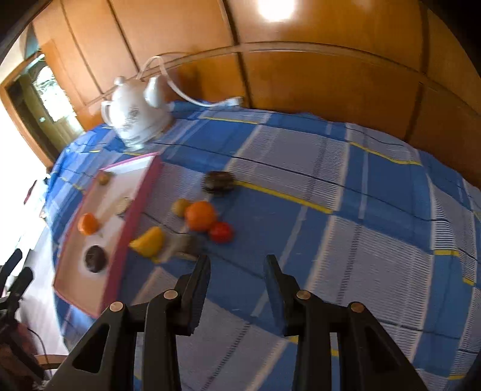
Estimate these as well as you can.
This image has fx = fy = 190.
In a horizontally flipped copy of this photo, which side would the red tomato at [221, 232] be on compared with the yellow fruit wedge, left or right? left
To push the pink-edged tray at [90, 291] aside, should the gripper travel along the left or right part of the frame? left
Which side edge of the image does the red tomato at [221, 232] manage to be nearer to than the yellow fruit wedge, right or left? right
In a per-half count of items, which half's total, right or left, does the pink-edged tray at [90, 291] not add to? right
